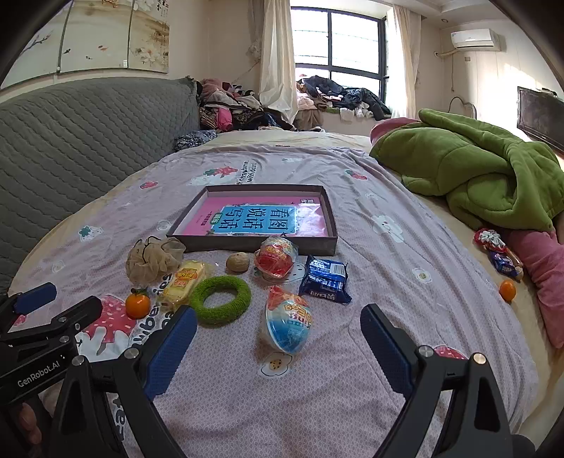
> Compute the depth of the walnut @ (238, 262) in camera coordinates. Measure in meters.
0.302
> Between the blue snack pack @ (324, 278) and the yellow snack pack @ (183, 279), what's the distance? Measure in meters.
0.187
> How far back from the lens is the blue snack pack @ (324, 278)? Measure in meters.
0.274
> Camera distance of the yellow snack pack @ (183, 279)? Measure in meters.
0.268
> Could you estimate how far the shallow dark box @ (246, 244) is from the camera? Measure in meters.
0.350
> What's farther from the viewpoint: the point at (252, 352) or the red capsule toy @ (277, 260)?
red capsule toy @ (277, 260)
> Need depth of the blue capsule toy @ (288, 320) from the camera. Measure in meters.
0.189
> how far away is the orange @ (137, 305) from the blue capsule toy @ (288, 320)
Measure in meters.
0.203
